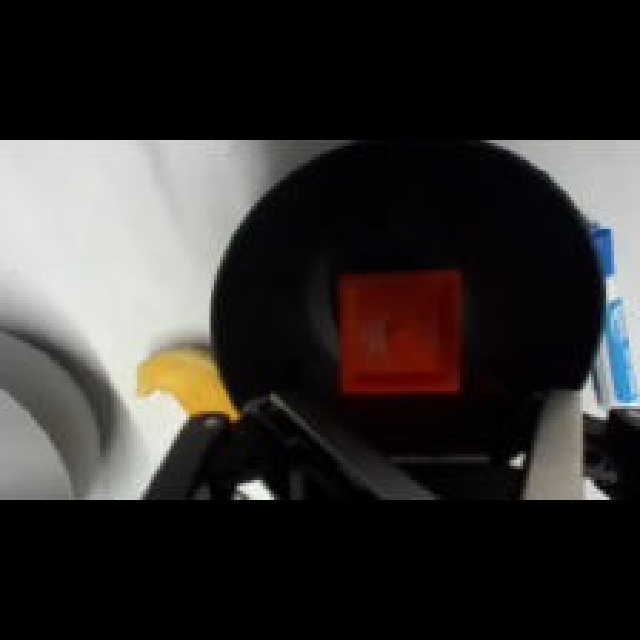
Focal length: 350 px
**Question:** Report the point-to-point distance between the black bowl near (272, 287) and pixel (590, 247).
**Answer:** 14.0 cm

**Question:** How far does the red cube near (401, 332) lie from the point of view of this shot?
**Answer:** 16.5 cm

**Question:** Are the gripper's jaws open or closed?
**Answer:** The gripper's jaws are open.

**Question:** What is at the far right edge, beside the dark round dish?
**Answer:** It is a blue and white marker-like object.

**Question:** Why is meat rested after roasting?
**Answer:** Resting helps the meat hold on to its juices when it is cut.

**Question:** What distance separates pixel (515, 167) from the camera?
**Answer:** 13.0 cm

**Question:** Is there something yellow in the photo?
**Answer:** Yes, there is.

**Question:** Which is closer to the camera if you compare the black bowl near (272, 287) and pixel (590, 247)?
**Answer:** pixel (590, 247)

